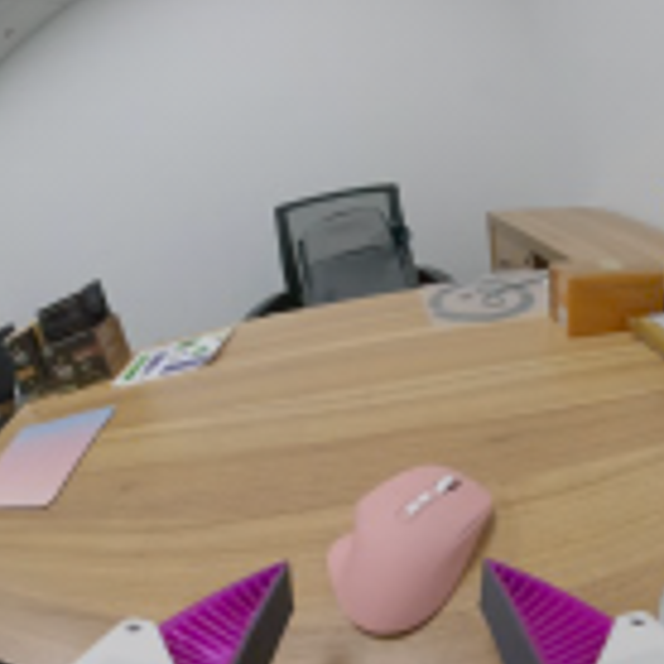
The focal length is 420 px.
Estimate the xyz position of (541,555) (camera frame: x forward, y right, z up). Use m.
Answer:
(0.206, 0.126, -0.132)

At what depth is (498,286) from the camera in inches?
25.12

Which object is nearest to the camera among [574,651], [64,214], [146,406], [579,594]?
[574,651]

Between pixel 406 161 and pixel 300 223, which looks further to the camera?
pixel 406 161

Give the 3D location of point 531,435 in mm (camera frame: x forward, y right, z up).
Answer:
(311, 163, -81)

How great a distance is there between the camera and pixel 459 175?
1652 mm

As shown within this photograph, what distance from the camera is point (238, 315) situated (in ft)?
6.397

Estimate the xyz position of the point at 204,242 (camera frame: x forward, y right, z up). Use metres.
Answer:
(1.838, -0.582, 0.419)

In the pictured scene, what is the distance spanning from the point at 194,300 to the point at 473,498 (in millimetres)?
1873

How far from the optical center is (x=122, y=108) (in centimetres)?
160.3

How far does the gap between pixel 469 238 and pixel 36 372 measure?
165.6 centimetres

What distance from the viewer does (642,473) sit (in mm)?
235

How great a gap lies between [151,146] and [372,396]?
1809 mm

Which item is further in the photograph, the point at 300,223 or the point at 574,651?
the point at 300,223

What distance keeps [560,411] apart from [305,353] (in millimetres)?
334

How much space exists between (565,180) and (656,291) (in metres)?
1.449

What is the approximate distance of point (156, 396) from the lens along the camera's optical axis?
0.550 m

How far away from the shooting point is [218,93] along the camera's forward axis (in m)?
1.584

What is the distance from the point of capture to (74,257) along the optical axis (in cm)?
189.2

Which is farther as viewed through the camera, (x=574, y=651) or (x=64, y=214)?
(x=64, y=214)

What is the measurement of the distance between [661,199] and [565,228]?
355mm

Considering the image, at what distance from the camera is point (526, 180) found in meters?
1.620

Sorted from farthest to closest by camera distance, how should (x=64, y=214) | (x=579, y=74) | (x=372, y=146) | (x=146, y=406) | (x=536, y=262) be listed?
(x=64, y=214) > (x=372, y=146) > (x=579, y=74) > (x=536, y=262) > (x=146, y=406)
